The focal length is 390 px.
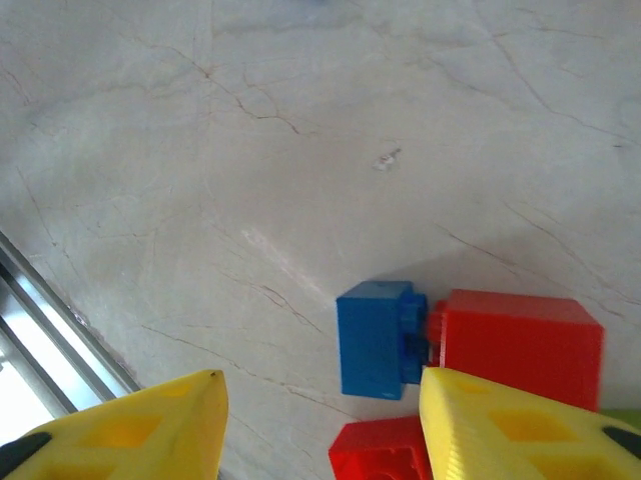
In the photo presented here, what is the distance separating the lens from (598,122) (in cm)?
11.9

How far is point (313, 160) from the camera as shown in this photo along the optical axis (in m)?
0.15

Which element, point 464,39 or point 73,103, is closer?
point 464,39

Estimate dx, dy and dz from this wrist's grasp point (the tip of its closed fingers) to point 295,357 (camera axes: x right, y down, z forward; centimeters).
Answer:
(-1.0, 1.4, 7.3)

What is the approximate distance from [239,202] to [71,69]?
0.406ft

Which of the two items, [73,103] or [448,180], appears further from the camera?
[73,103]

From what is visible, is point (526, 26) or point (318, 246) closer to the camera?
point (526, 26)

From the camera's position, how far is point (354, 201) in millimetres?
151

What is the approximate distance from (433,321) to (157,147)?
5.75 inches

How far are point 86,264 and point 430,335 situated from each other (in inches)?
7.24

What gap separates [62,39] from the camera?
8.02 inches

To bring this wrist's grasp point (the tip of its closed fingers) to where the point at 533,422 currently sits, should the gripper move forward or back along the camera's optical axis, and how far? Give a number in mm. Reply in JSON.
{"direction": "back", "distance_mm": 23}

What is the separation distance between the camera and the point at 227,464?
185mm

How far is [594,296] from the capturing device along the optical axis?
123 millimetres

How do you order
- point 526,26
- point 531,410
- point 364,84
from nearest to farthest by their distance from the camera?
point 531,410 < point 526,26 < point 364,84

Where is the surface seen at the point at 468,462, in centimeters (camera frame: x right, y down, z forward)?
(2.6, 3.7, 6.6)

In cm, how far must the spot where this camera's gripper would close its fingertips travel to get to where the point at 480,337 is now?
4.7

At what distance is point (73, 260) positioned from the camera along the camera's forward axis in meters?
0.21

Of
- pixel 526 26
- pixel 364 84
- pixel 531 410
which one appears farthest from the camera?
pixel 364 84

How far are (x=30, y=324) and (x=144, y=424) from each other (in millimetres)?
216

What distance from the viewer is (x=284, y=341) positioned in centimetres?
16.7

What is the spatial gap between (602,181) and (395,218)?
0.07 metres

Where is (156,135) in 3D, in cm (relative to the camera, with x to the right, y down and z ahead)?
(-7.5, -5.0, 18.5)

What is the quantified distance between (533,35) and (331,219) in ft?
0.30

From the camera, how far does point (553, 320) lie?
0.330ft

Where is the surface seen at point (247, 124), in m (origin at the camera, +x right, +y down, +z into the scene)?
(-0.029, -0.049, 0.166)

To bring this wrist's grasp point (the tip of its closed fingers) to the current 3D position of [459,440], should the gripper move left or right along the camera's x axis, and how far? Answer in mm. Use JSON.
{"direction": "right", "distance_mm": 24}
